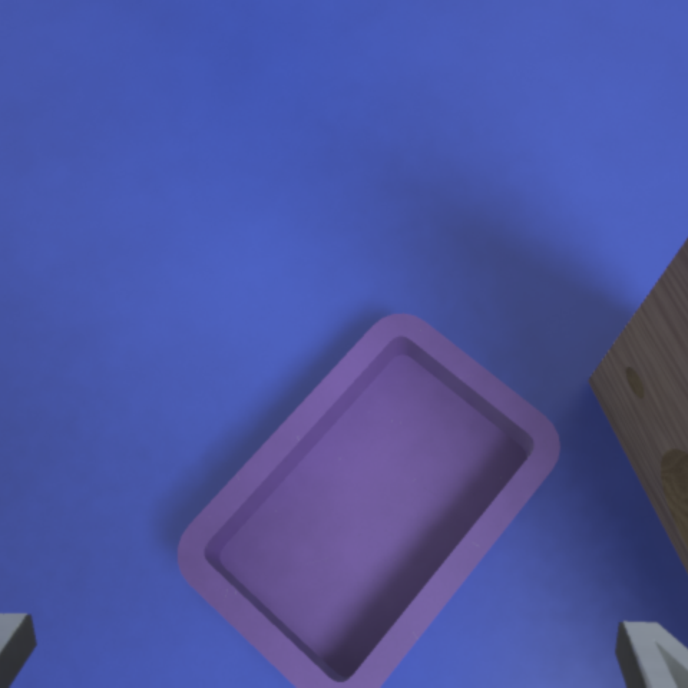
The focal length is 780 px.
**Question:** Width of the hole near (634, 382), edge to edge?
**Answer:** 9 millimetres.

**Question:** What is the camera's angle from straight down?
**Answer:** 20 deg.

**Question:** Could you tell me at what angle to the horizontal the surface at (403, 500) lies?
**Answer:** 0 deg.

